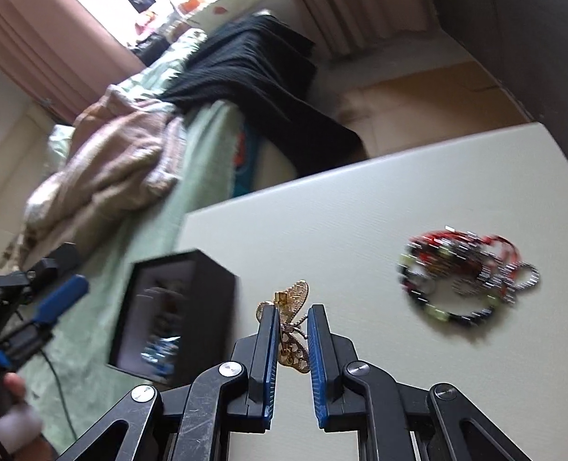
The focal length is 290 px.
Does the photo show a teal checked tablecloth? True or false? False
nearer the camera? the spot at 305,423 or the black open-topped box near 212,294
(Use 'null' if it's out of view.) The spot at 305,423
